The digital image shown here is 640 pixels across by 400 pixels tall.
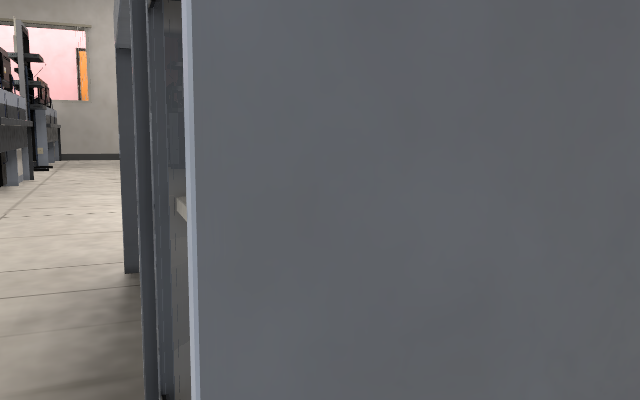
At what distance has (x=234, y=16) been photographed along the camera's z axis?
24.9cm

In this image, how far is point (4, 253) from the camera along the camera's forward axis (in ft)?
6.263

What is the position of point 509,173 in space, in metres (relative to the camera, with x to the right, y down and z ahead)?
(0.118, -0.016, 0.324)

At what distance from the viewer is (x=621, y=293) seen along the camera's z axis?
37.6cm

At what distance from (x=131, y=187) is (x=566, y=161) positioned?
1483 mm

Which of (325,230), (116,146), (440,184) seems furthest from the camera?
(116,146)

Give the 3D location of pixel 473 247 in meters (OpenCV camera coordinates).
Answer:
(0.094, 0.029, 0.321)

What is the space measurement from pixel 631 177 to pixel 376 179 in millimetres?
202

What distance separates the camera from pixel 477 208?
0.318 meters

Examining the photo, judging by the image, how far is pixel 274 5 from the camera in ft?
0.840

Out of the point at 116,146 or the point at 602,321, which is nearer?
the point at 602,321

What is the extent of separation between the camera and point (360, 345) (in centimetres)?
29.9

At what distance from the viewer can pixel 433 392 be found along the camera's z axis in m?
0.323

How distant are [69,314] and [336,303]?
1.195m

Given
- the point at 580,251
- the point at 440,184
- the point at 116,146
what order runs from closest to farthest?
the point at 440,184 → the point at 580,251 → the point at 116,146

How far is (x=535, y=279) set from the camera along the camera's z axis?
0.343m

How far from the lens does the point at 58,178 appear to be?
4.888m

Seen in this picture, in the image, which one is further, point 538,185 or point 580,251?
point 580,251

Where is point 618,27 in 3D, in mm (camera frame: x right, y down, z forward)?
(197, -114, 344)

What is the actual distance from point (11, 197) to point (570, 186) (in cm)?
385.4

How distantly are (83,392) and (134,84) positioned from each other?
0.545 meters

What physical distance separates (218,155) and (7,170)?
4.603 m
